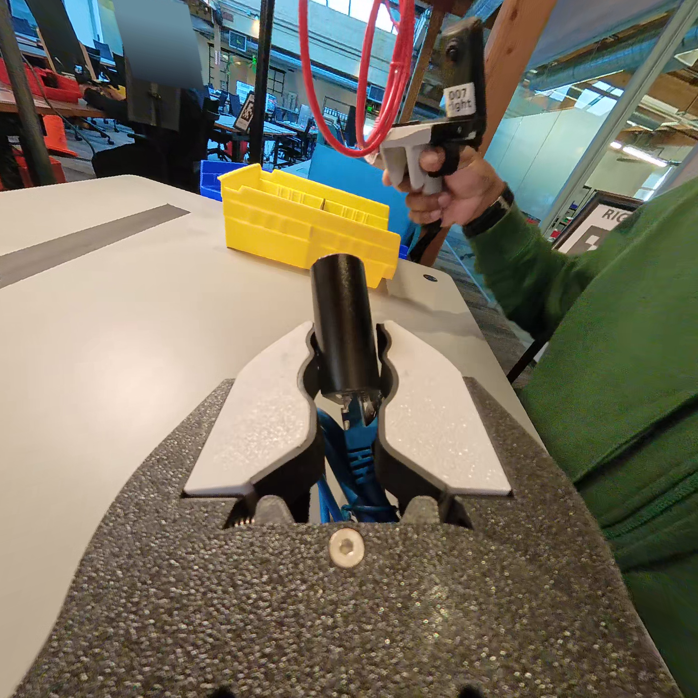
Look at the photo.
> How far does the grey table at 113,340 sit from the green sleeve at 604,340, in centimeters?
Roughly 46.7 centimeters
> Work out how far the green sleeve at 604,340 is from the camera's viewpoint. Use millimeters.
Roughly 289 millimeters
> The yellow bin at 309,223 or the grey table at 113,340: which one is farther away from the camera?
The yellow bin
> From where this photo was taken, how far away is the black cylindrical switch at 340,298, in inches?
Roughly 4.1 inches
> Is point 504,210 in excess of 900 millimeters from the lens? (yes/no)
No
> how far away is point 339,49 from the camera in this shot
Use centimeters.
Roughly 494.9 centimeters
